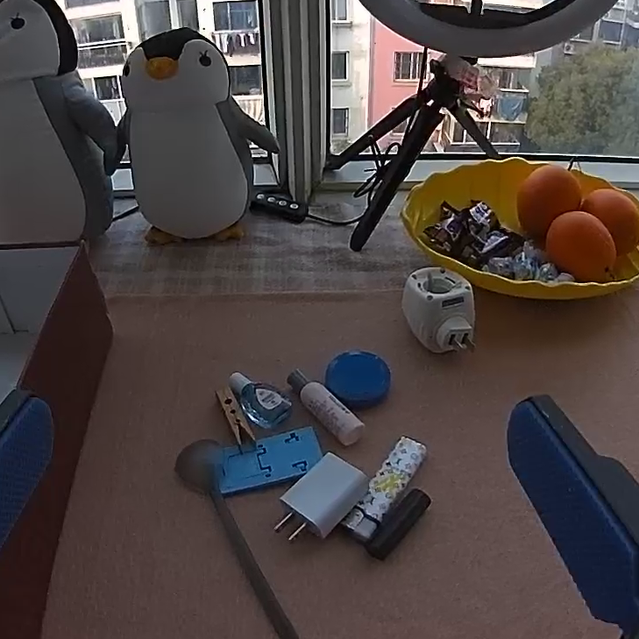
After a left-right flip of the image, is the white plug adapter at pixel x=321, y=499 to the left or right of the white charger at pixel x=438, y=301? right
If the white charger stays put and the white plug adapter is nudged so they touch, which way is the white plug adapter nudged, left or right, as the camera sees it? right
Reading the photo as a north-up map, which of the white plug adapter or the white charger would you reach first when walking in from its northern edge? the white charger
With image rows numbered from the top starting at zero, is the row number of the white charger smaller than that of the white plug adapter? yes
